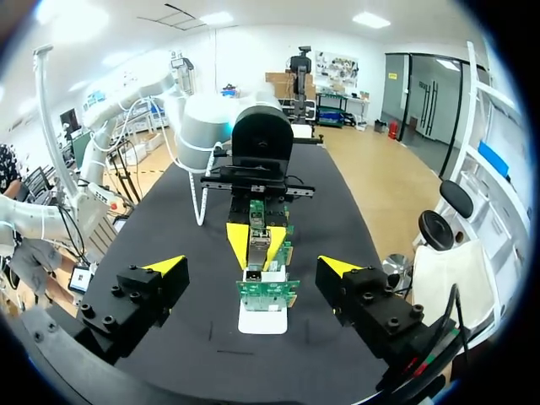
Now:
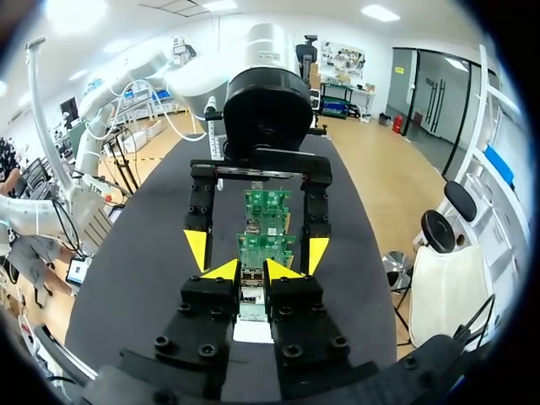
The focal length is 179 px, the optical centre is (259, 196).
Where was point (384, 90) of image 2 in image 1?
[378, 97]
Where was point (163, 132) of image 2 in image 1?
[162, 146]
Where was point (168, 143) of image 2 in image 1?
[168, 156]
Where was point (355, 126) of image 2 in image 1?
[351, 134]
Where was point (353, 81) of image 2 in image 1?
[348, 90]
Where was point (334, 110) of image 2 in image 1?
[330, 119]
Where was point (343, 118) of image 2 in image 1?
[339, 127]
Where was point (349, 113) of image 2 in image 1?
[345, 122]
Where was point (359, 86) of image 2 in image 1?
[354, 94]
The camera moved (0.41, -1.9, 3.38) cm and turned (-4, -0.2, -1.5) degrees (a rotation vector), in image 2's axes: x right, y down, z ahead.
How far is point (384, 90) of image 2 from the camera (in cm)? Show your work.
In image 1: (378, 97)
Lens distortion: too large to triangulate
Depth by eye ≈ 291.0 cm
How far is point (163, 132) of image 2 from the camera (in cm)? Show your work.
In image 1: (162, 146)
Lens distortion: too large to triangulate
Depth by eye ≈ 294.0 cm
